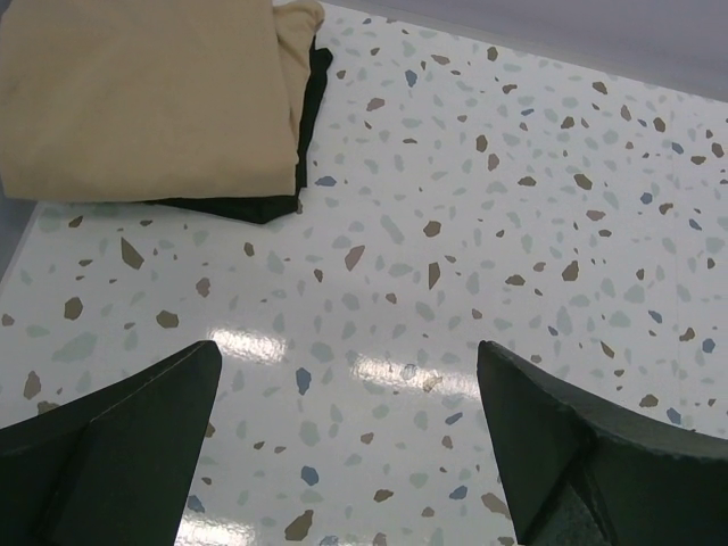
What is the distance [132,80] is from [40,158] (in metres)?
0.093

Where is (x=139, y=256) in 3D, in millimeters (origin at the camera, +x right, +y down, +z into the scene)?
(-199, -17, 378)

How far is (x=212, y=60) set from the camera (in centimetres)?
37.6

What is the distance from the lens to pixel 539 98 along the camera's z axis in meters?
0.480

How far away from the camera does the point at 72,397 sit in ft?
1.116

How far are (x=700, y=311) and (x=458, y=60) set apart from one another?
356 mm

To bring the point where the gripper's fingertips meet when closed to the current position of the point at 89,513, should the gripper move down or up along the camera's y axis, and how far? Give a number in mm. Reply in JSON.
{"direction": "down", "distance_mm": 18}

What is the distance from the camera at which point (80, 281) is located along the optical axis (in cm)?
36.6

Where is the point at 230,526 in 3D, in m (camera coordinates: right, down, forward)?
(-0.105, 0.187, 0.328)

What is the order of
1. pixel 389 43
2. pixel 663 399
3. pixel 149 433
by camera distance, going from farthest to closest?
pixel 389 43 → pixel 663 399 → pixel 149 433

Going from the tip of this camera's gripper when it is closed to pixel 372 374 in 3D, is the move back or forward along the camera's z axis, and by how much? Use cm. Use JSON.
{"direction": "forward", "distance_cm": 22.5}

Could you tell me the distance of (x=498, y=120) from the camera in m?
0.466

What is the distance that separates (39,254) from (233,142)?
19.1 centimetres

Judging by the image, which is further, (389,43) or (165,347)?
(389,43)

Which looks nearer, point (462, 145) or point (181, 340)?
point (181, 340)

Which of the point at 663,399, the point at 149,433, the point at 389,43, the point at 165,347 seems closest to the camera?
the point at 149,433

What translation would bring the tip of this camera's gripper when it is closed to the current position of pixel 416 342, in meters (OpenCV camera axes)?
(0.048, 0.033, 0.238)

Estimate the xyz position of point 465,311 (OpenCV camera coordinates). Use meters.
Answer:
(0.085, 0.031, 0.400)

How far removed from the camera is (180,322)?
14.43 inches

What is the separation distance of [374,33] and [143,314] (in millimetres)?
371

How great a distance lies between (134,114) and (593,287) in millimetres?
430

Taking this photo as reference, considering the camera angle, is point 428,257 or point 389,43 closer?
point 428,257

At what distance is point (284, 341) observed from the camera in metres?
0.373

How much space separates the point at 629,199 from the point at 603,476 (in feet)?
1.521

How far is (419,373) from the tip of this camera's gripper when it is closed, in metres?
0.243

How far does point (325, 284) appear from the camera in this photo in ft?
1.283

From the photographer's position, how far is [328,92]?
449 millimetres
